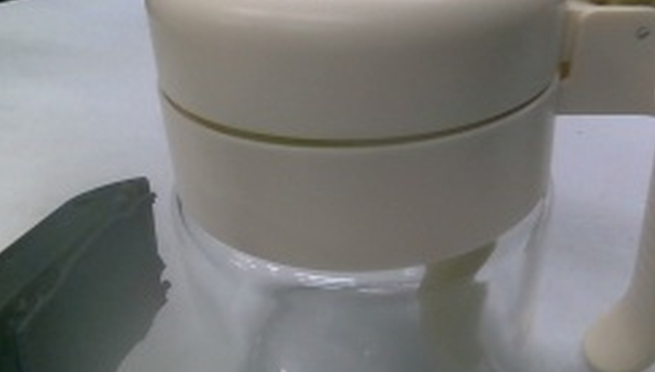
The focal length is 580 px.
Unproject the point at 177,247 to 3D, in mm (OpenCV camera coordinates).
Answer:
(-56, 23, 225)

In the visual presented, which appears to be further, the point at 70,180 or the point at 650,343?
the point at 70,180

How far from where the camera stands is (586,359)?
0.17 m

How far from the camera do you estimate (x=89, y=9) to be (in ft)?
1.66

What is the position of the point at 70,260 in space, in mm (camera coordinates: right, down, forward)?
(-29, 9, 69)

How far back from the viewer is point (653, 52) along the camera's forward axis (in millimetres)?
95

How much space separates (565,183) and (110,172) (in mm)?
203

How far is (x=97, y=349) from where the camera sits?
0.07 metres

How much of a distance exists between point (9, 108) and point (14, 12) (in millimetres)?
215

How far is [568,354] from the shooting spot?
168 mm

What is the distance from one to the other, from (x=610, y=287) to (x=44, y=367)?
0.17m

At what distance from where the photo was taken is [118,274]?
0.258 ft

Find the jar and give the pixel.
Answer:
[362, 204]

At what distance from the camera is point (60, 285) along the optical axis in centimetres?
6.7

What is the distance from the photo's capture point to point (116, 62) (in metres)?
0.40

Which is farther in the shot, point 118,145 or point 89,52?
point 89,52

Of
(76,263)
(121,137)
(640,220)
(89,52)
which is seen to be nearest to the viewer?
(76,263)

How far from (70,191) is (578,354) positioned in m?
0.21
